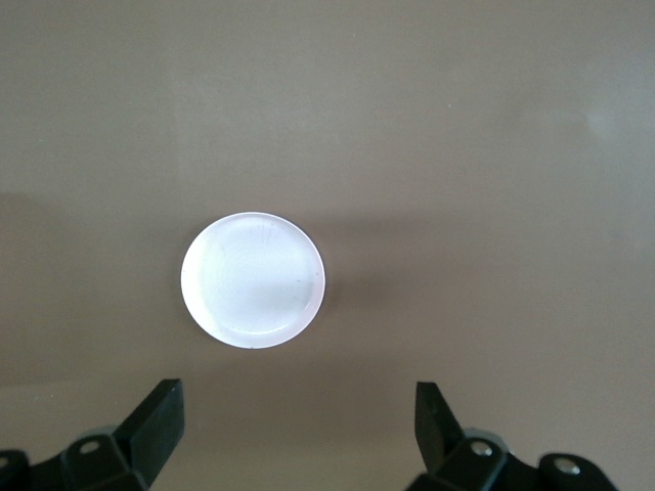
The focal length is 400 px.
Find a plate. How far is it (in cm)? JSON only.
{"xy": [253, 273], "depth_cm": 53.0}
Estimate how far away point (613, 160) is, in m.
0.550
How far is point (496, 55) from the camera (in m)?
0.506
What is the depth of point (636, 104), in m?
0.537
